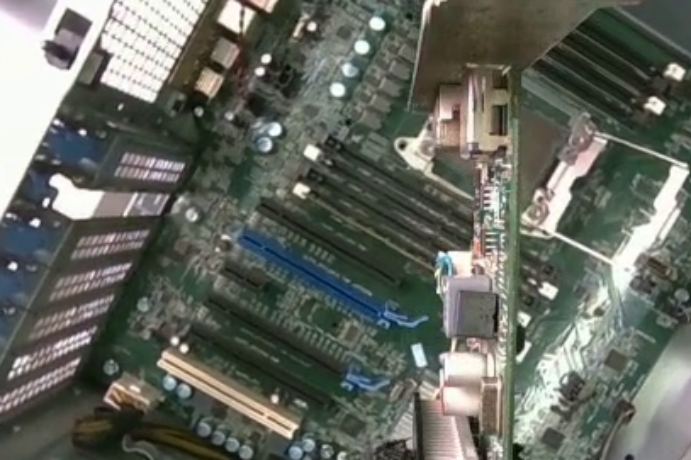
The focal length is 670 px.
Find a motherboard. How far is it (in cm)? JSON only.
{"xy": [279, 318], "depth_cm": 38.1}
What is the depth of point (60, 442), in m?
0.322
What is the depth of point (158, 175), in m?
0.331
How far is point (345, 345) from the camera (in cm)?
38.3
